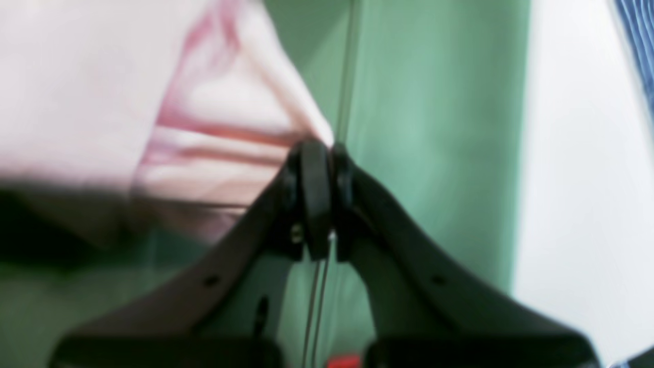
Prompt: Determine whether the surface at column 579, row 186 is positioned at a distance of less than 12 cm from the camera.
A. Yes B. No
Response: B.

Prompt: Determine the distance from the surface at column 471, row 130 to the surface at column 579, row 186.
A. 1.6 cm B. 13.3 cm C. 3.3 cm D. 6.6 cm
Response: B.

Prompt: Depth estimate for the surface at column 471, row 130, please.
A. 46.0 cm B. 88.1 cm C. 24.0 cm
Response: C.

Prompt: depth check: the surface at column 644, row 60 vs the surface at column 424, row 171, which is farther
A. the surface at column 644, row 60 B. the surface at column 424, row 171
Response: A.

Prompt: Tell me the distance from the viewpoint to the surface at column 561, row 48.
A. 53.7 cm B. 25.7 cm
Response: B.

